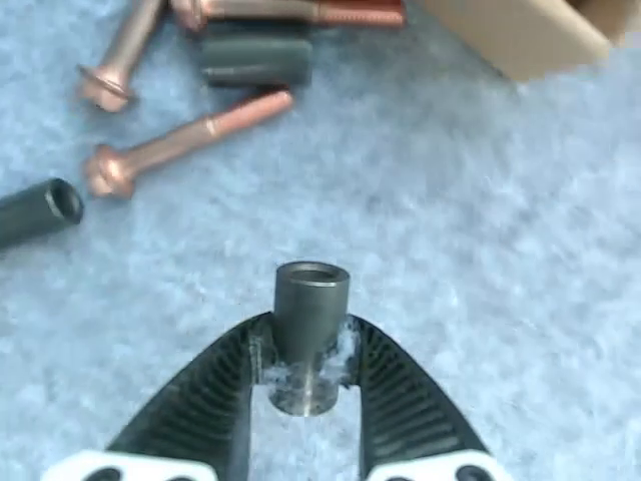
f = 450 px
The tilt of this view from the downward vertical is 12 deg.
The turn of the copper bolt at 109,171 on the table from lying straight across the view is 17 deg.
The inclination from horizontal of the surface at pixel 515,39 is 89 deg.
